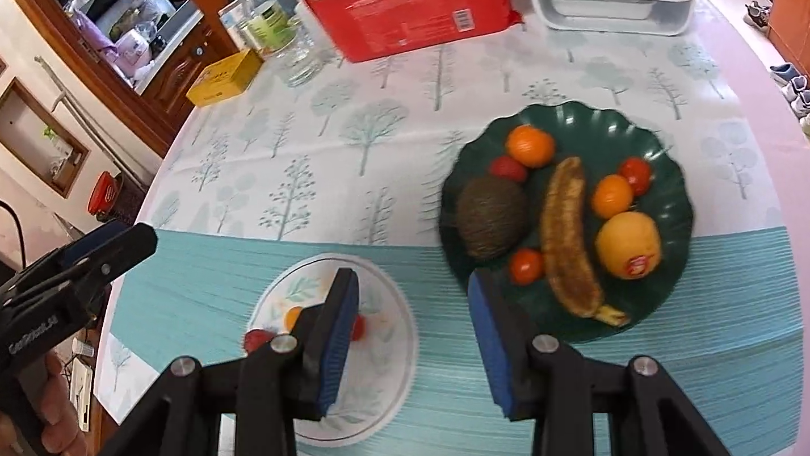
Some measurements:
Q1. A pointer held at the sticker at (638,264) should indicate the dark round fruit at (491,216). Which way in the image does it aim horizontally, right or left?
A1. Left.

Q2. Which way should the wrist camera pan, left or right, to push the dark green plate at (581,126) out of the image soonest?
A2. Left.

